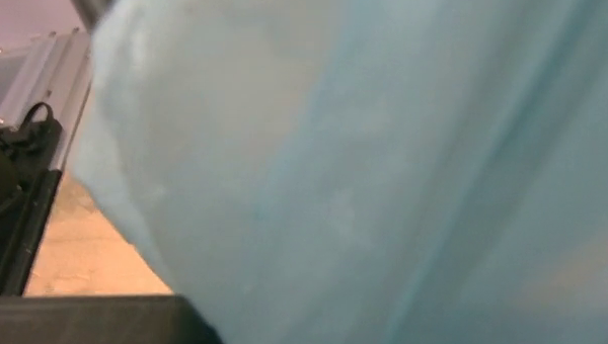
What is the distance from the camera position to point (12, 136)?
1.442 ft

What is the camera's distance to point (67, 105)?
0.49 m

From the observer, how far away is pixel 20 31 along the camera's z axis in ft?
1.92

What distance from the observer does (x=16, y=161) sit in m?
0.42

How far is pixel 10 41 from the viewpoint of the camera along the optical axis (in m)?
0.59

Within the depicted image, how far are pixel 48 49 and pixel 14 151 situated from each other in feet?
0.67

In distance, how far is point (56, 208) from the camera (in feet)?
1.27

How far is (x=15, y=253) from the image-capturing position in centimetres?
35.5

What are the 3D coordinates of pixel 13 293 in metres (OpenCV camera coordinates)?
(-0.206, 0.087, 0.331)

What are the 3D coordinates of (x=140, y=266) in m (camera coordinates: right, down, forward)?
(-0.119, 0.069, 0.333)

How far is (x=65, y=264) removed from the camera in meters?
0.35

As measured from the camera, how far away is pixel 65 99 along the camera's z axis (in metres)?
0.50

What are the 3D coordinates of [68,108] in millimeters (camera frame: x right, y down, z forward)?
(-249, -67, 484)

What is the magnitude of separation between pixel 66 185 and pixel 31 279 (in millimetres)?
94
